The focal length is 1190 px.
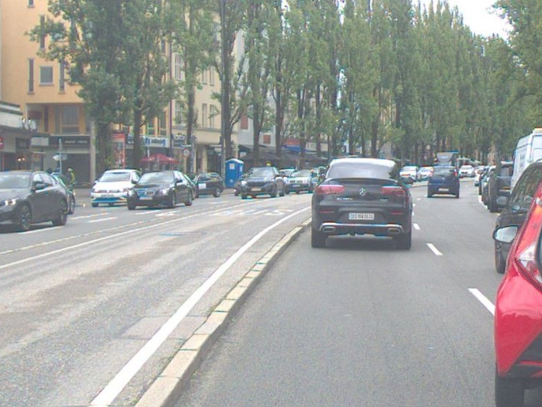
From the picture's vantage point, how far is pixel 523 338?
693 cm

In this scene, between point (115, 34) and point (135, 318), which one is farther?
point (115, 34)

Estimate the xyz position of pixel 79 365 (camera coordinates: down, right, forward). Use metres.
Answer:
(1.10, -1.36, 8.72)

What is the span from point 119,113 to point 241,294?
63.9m

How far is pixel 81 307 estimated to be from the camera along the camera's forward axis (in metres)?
12.2

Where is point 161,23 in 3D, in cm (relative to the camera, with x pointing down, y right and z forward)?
(-1124, -711, 7859)

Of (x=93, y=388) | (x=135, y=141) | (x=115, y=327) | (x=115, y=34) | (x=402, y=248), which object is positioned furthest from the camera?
(x=135, y=141)

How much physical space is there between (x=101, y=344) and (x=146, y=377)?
1679 mm

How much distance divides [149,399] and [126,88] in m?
67.7

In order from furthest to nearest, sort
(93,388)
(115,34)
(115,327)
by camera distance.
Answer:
(115,34), (115,327), (93,388)

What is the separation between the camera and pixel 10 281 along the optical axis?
15.2 meters

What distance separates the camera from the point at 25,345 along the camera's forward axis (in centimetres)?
961

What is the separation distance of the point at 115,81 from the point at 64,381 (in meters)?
65.1

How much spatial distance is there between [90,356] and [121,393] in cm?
135

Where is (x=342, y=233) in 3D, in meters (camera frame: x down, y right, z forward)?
(0.50, 1.27, 21.18)

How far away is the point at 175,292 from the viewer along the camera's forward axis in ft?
43.9

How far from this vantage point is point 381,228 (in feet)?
68.6

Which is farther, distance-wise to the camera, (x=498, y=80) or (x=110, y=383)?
(x=498, y=80)

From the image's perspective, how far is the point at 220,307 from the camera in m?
12.0

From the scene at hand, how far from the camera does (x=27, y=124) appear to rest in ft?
266

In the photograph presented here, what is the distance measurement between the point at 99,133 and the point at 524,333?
6945 cm

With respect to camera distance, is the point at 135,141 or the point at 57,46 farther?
the point at 135,141

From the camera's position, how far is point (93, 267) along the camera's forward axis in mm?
16935
